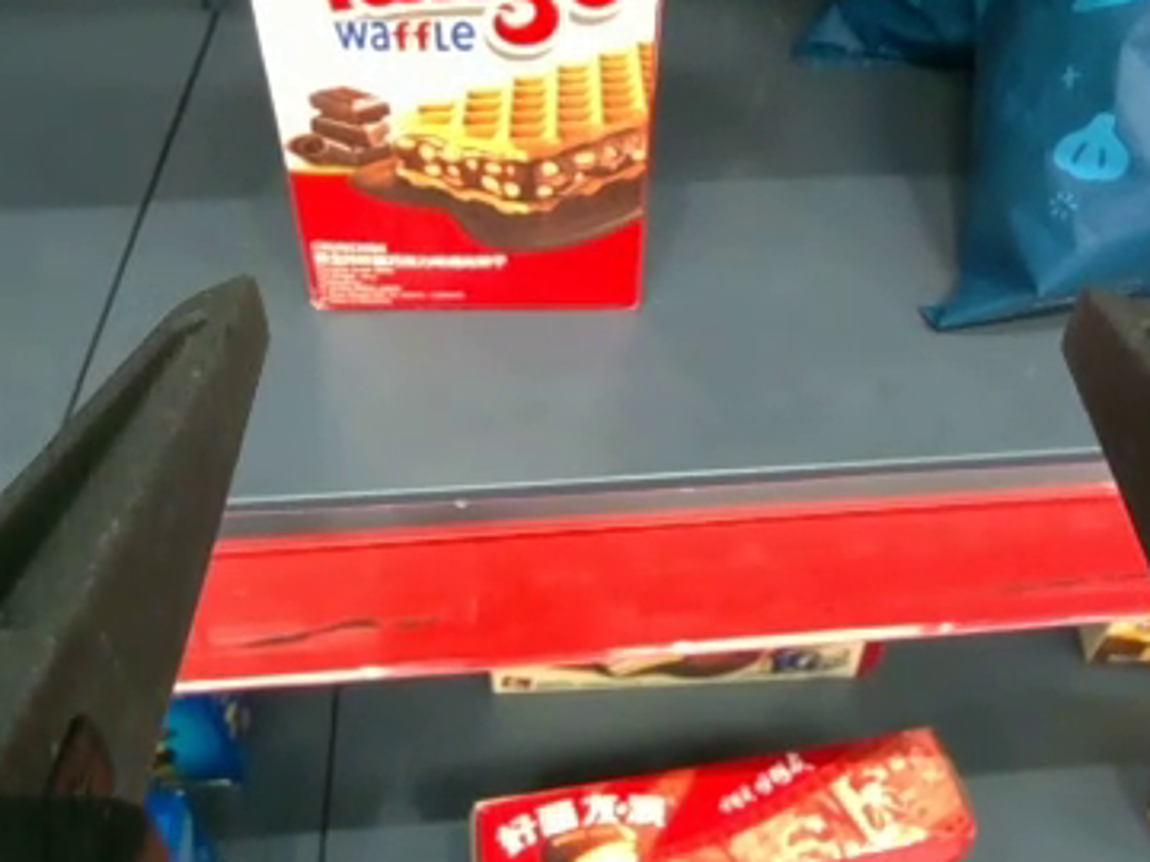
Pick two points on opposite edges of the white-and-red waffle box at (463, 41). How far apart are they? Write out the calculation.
True size ≈ 9.7 cm
Edge pixels: (260, 41), (656, 41)
Size in the image = 656 - 260 = 396 px
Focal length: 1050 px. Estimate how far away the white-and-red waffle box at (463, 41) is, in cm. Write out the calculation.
Depth = focal length * true size / size in the image = 1050 * 9.7 / 396 = 25.7 cm
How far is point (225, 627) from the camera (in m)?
0.26
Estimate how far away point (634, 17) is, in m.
0.25
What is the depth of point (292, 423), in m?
0.28
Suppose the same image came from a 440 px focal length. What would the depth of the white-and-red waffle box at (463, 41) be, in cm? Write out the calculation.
Depth = focal length * true size / size in the image = 440 * 9.7 / 396 = 10.8 cm
